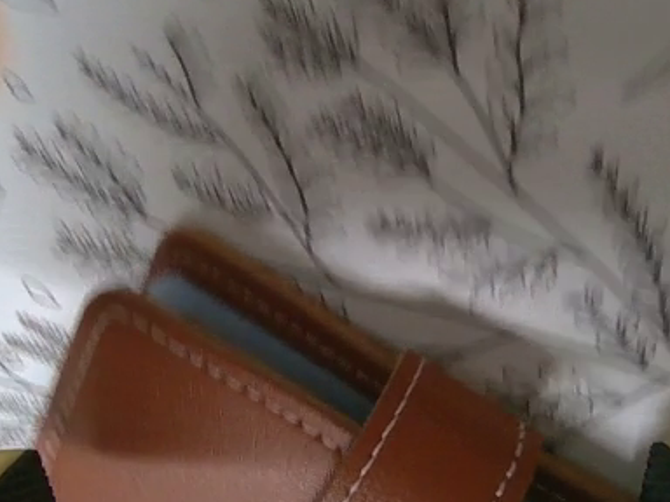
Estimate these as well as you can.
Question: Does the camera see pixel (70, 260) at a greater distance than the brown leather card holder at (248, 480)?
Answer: Yes

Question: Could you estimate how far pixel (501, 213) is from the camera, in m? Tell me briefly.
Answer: Pixel (501, 213) has a depth from the camera of 0.090 m.

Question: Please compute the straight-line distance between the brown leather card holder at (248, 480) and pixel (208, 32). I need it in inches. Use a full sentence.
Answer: The actual distance between the brown leather card holder at (248, 480) and pixel (208, 32) is close to 2.5 in.

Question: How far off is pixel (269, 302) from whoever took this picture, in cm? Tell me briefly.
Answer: From the lens, pixel (269, 302) is about 10.3 cm away.

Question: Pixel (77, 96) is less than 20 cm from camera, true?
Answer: Yes

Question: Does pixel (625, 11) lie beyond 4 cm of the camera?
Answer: Yes

